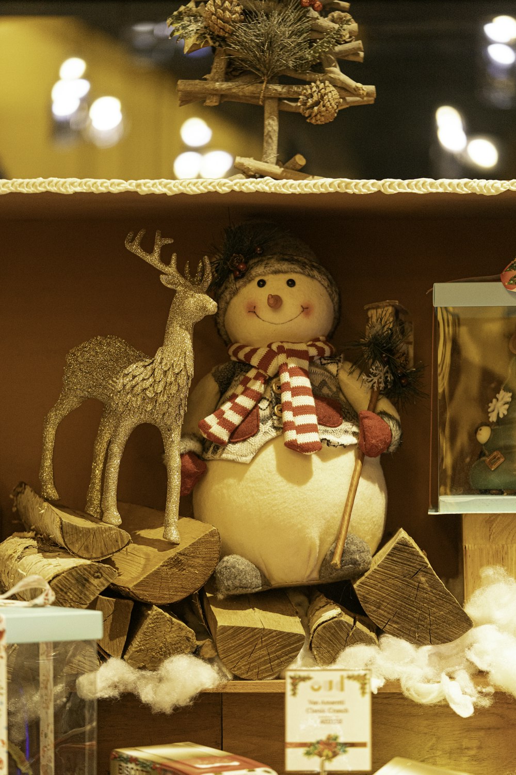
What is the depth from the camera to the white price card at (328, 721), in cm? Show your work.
Edge pixels: (325, 668), (325, 774)
Actual size parallel to the image plane ≈ 12.0 cm
Size in pixels = 774 − 668 = 106 px
Focal length ≈ 1900 px
Depth = focal length × actual size / size in pixels = 1900 × 12.0 / 106 = 215.1 cm
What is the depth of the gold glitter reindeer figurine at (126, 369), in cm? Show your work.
Edge pixels: (157, 232), (110, 525)
Actual size parallel to the image plane ≈ 37.5 cm
Size in pixels = √((157 − 110)² + (525 − 232)²) = 297 px
Depth = focal length × actual size / size in pixels = 1900 × 37.5 / 297 = 239.9 cm
